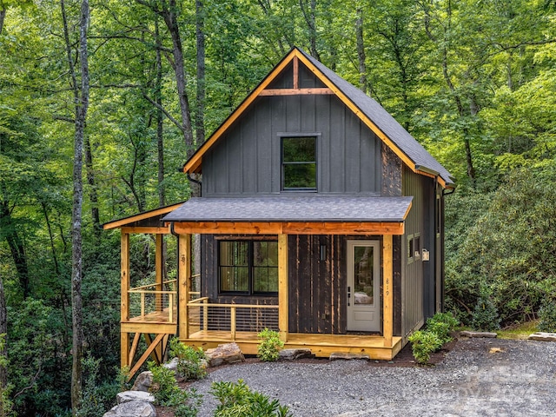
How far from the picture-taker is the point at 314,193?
48.6 ft

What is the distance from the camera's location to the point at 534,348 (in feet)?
47.4

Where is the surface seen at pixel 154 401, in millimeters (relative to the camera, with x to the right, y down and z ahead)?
(-1968, 3073, 10016)

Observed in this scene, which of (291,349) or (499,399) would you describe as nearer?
(499,399)

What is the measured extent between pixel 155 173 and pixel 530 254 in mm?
16118

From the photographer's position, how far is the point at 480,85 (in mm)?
26531

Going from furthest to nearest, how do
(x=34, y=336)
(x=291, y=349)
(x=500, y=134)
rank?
(x=500, y=134)
(x=34, y=336)
(x=291, y=349)

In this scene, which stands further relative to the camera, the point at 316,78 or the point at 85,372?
the point at 85,372

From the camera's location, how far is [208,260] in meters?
15.3

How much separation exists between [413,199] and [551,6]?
853cm

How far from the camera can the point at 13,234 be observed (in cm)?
2116

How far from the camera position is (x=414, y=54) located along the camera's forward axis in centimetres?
2834

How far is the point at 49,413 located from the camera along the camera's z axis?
20.1 m

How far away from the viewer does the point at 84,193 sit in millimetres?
25438

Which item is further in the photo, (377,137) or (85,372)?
(85,372)

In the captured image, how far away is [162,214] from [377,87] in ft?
52.4

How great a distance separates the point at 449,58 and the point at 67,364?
20.7m

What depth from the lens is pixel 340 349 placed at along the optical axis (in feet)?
43.8

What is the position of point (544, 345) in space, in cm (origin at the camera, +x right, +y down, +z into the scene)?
(628, 323, 1487)

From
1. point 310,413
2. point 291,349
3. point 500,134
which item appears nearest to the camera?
point 310,413

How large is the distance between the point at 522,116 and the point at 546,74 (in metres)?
3.06

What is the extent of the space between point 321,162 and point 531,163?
12.7 m

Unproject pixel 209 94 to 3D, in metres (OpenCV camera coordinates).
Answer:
(-2.74, -4.60, 25.34)
